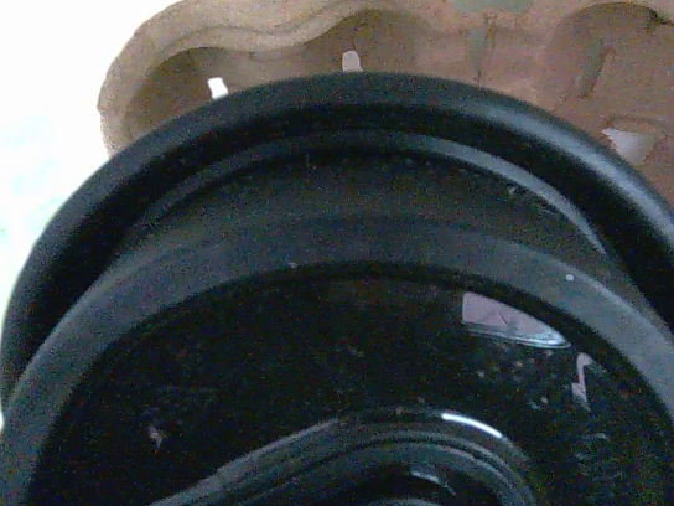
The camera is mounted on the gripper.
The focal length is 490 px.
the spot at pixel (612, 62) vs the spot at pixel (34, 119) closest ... The spot at pixel (612, 62).
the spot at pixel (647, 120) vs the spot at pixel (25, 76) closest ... The spot at pixel (647, 120).
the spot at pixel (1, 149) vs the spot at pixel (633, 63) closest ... The spot at pixel (633, 63).
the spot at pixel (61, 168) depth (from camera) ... 0.228 metres.
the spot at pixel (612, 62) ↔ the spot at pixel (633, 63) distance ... 0.007 metres.
